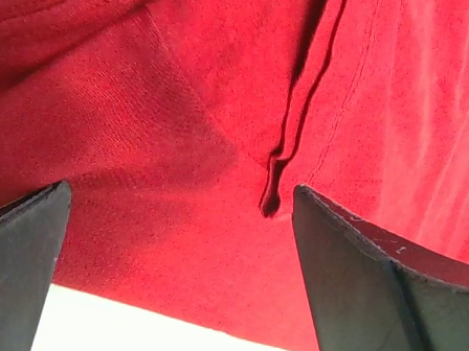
Operator: Please estimate the fingertips' distance from the red cloth seen at (x=176, y=52).
Robot: 5.0 centimeters
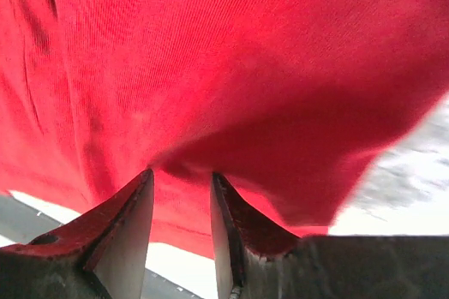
Operator: Please estimate the fingertips' distance from the red cloth seen at (x=81, y=59).
Robot: 6.4 centimeters
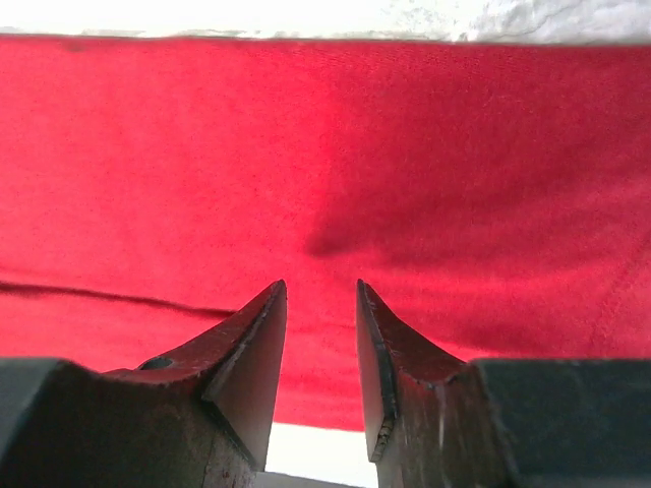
Operator: Please estimate the fingertips' distance from the red cloth seen at (x=469, y=178).
Robot: 6.6 centimeters
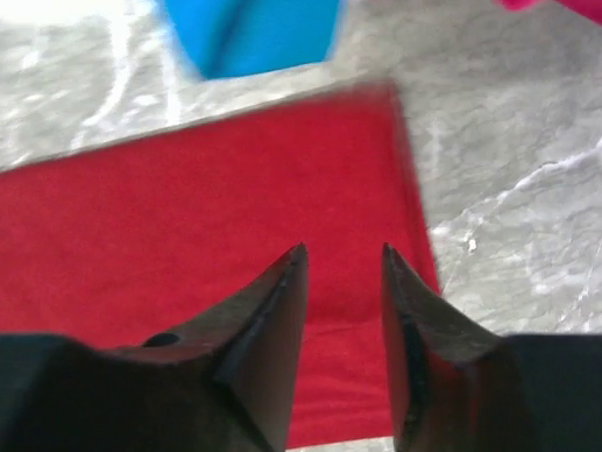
Operator: Please estimate the fingertips' distance from the red cloth seen at (x=110, y=244).
Robot: 15.8 centimeters
